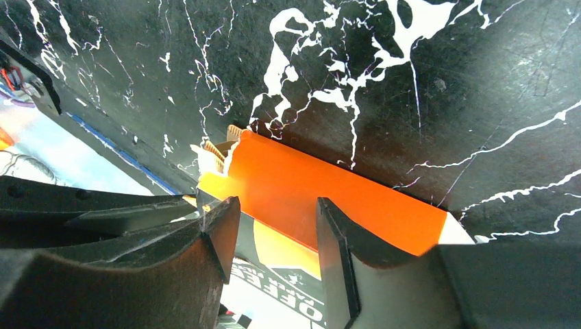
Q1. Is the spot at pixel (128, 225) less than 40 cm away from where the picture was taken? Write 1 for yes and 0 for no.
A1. 1

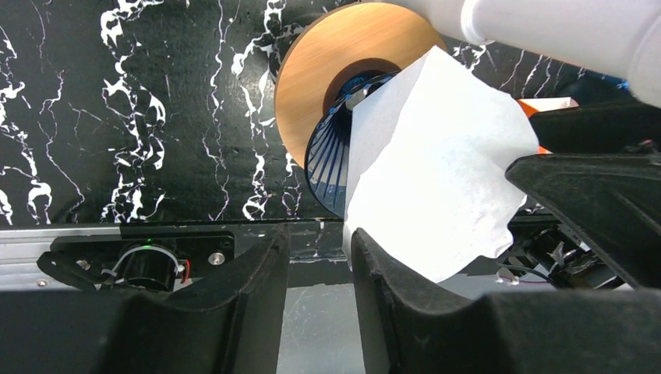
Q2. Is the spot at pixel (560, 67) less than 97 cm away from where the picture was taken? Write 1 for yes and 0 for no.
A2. 1

